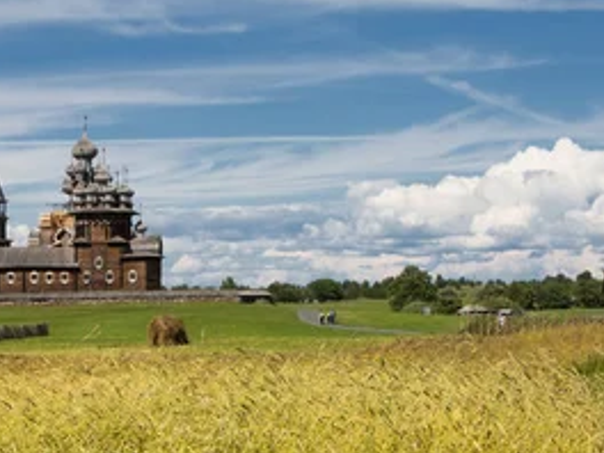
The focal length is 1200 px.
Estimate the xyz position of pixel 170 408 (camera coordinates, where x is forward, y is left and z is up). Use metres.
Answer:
(13.05, 1.44, -1.99)

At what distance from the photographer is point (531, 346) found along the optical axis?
3525 centimetres

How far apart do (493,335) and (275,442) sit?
32.3m

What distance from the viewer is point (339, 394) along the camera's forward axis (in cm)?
1388

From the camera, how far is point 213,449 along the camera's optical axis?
457 inches

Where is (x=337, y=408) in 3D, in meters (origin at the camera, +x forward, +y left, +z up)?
(13.05, -0.38, -1.97)

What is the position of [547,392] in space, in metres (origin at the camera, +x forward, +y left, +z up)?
(14.50, -2.89, -1.97)

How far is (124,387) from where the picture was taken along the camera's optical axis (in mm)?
14301

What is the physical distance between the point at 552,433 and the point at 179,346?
31.9 meters

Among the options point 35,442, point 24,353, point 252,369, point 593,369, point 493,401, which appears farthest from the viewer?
point 24,353

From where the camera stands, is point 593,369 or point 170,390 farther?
point 593,369

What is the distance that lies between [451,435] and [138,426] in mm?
3160

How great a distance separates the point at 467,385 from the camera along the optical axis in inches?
590

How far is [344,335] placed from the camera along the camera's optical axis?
6031cm

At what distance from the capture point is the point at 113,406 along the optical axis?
1307 cm

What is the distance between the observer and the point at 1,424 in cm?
1226

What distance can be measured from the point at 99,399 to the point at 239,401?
1584 millimetres

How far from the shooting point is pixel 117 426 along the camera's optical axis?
40.1ft

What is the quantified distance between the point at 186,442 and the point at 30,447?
5.02 ft

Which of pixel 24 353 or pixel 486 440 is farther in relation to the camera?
pixel 24 353

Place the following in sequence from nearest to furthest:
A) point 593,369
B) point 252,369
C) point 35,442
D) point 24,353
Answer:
point 35,442 < point 252,369 < point 593,369 < point 24,353

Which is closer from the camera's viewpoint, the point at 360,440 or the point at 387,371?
the point at 360,440

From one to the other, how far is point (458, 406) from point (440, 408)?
37 cm
